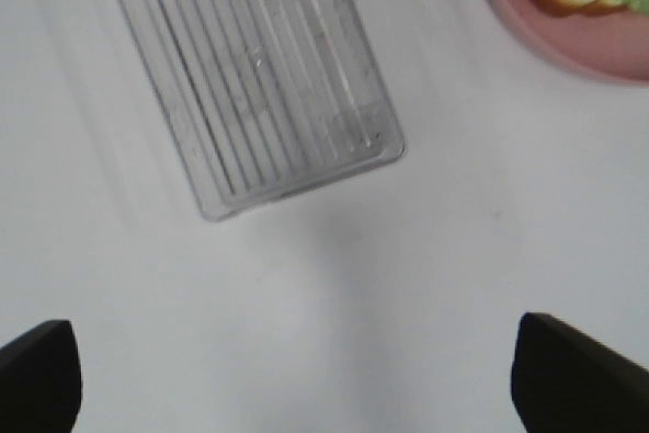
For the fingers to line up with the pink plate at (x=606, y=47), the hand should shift 20.3 cm right.
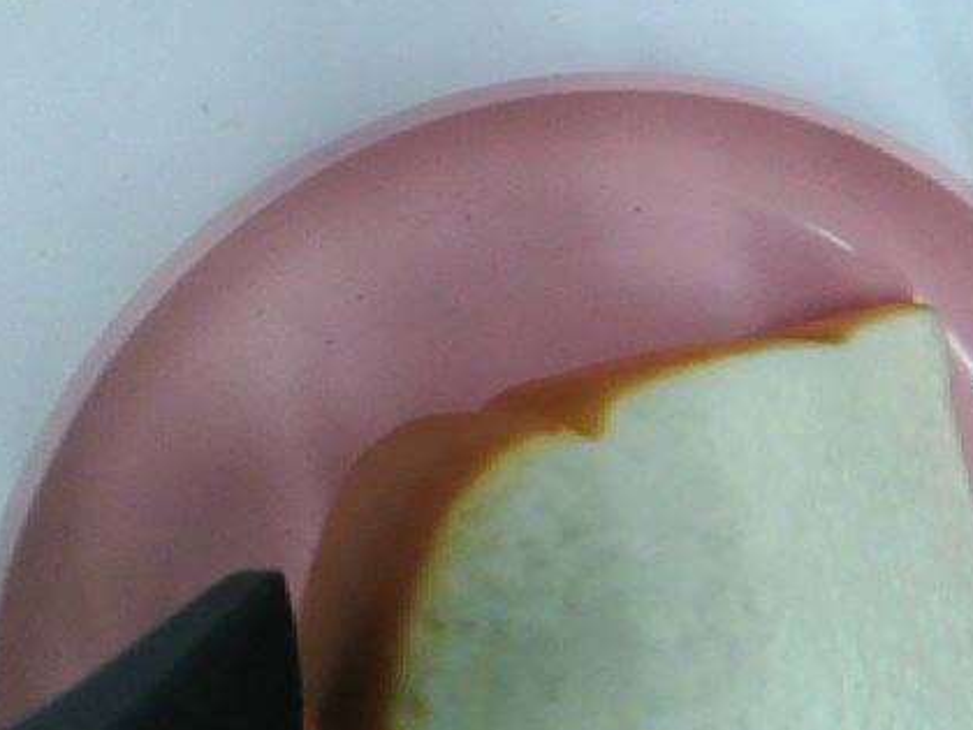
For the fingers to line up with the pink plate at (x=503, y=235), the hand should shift 2.5 cm left.
